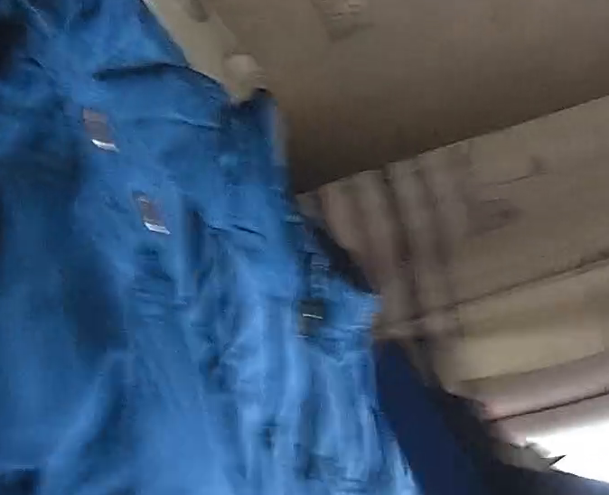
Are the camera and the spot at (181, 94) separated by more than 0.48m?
no
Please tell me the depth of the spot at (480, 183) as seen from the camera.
Roughly 0.856m from the viewpoint.
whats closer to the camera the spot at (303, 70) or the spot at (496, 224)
The spot at (496, 224) is the nearer one.
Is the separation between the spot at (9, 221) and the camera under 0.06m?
no
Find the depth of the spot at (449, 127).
About 1.108m.
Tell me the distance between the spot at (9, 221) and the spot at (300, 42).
Approximately 0.955m.
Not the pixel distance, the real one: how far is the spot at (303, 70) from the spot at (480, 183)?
About 0.400m, straight-line.
